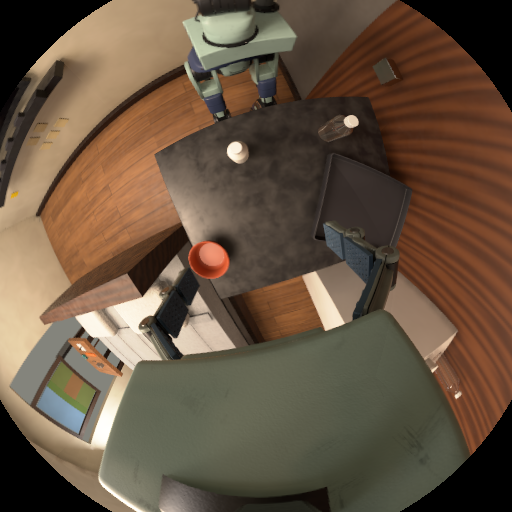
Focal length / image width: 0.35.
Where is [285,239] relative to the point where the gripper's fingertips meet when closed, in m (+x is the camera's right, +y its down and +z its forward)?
(0.075, -0.043, 0.282)

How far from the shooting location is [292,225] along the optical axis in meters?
0.44

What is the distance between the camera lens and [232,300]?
150.4 cm

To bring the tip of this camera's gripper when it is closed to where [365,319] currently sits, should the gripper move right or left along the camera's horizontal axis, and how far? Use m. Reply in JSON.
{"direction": "right", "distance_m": 0.029}

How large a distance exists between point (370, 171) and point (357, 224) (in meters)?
0.15

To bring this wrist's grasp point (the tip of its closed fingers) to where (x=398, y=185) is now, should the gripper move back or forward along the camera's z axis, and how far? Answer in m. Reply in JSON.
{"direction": "forward", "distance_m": 0.207}

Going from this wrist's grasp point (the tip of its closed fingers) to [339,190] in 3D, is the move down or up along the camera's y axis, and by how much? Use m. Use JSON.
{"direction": "up", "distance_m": 0.167}

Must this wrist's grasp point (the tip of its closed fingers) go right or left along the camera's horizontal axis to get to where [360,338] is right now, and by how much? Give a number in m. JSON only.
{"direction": "right", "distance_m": 0.025}

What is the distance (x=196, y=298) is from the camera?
1.07 m

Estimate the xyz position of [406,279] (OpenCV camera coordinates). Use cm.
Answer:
(69.9, 10.9, 60.8)

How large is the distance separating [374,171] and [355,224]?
16.0cm

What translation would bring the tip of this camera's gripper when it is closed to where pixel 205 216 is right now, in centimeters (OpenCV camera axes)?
(-12.7, -9.9, 25.1)

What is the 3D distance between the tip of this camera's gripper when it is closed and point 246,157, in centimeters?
25.1

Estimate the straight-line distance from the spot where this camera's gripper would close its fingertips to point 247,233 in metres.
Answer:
0.28

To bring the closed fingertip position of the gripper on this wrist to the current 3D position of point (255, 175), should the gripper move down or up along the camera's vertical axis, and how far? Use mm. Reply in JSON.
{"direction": "up", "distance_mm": 187}

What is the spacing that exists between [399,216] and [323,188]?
296mm

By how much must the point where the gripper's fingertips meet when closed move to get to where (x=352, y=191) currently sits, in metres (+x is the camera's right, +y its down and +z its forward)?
(0.251, -0.169, 0.223)

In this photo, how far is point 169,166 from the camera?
362 millimetres

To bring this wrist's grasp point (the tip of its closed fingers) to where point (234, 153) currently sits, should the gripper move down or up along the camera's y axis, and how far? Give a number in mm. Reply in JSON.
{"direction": "up", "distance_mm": 176}

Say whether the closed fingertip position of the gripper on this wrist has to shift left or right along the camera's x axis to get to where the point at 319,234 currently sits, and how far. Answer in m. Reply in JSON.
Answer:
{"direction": "right", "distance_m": 0.166}
